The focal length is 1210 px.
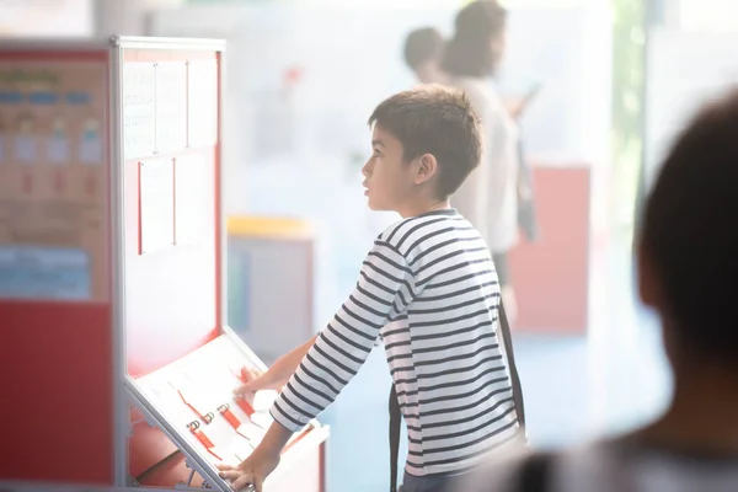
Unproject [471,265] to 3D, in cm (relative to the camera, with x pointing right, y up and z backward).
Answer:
(18, -3, -211)

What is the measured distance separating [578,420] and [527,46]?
2435mm

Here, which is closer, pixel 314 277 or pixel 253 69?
pixel 314 277

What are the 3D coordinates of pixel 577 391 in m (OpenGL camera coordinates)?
(0.93, -0.65, -5.44)

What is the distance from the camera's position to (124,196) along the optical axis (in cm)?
229

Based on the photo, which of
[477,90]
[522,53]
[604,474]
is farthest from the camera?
[522,53]

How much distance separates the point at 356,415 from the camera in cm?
517

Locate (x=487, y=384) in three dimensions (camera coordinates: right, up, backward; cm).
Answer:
(21, -24, -211)

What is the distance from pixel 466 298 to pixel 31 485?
38.4 inches

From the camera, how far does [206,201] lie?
107 inches

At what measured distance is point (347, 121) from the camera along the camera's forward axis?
6934mm

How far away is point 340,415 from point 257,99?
249cm

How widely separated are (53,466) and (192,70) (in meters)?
0.87

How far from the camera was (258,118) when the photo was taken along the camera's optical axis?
23.1 feet

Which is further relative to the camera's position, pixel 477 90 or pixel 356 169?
pixel 356 169

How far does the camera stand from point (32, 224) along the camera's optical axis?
7.85 ft

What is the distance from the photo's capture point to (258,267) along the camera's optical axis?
18.0ft

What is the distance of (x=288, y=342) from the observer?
5.45m

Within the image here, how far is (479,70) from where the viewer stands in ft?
13.9

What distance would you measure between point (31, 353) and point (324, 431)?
2.22ft

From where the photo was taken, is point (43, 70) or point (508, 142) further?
point (508, 142)

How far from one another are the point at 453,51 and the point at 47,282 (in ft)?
7.20

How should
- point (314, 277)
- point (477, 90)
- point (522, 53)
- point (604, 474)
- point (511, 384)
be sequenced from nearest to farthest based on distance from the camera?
1. point (604, 474)
2. point (511, 384)
3. point (477, 90)
4. point (314, 277)
5. point (522, 53)
